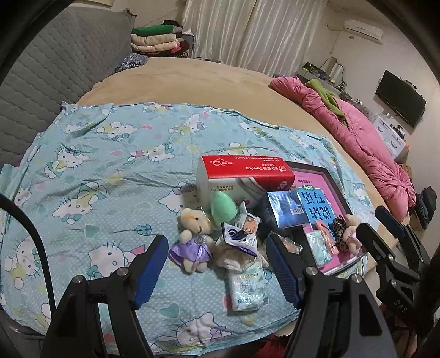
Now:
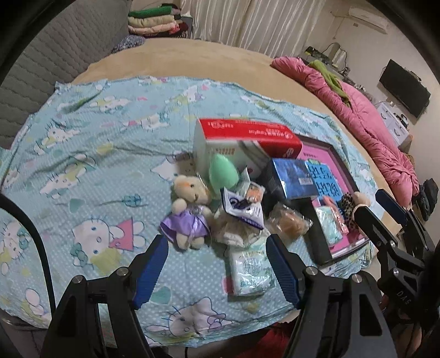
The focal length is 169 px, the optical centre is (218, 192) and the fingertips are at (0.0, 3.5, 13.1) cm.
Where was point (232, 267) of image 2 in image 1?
[231, 287]
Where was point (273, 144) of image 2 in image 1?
[268, 179]
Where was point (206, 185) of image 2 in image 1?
[208, 218]
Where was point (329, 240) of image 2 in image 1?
[318, 262]
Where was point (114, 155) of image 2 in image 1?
[124, 185]
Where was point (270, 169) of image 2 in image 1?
[265, 201]
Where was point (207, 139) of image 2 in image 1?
[209, 178]
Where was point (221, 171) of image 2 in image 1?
[221, 208]
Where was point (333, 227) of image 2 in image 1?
[323, 250]
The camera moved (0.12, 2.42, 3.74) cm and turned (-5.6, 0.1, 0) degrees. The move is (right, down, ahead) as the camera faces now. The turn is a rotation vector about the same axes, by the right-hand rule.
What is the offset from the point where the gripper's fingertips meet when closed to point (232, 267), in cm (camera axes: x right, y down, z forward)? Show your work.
In image 1: (231, 287)
Lens distortion: too large to triangulate
Estimated depth ≈ 19.6 cm
Right of the camera ≈ 1.7 cm
Down from the camera ≈ 9.3 cm
From the fingertips = (right, down, depth) − fingertips = (1.7, 9.3, 19.6) − (0.0, 3.5, 13.1) = (1.7, 5.8, 6.5) cm
If I closed now, would that point be between the fingertips? no
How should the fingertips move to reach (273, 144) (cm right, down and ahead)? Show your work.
In image 1: (268, 179)
Lens distortion: too large to triangulate
Estimated depth ≈ 25.0 cm
Right of the camera ≈ 8.7 cm
Down from the camera ≈ -7.6 cm
From the fingertips = (right, down, depth) − fingertips = (8.7, -7.6, 25.0) − (0.0, 3.5, 13.1) = (8.7, -11.1, 11.9) cm
If I closed now, would that point be between the fingertips? no
